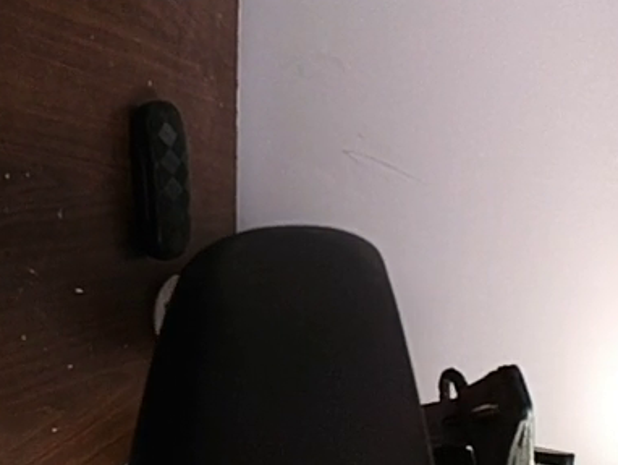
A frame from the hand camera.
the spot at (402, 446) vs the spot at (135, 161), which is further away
spot at (135, 161)
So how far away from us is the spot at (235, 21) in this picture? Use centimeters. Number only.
76.7
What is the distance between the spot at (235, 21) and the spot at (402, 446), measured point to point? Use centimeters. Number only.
76.7
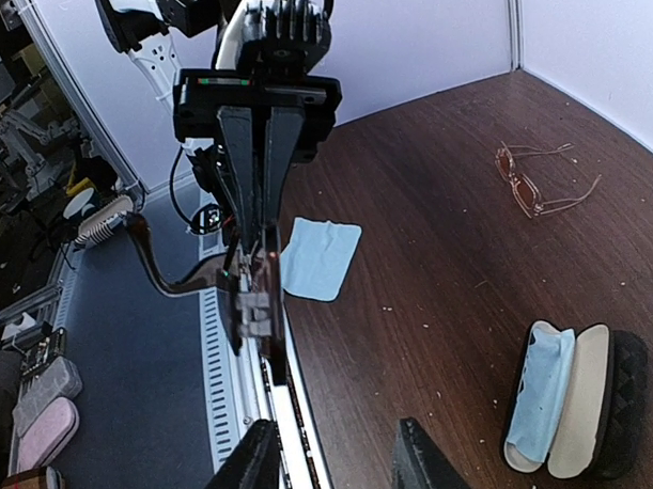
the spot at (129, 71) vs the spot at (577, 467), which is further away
spot at (129, 71)
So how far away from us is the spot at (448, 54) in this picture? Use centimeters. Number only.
76.2
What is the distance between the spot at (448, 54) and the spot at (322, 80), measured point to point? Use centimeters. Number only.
72.8
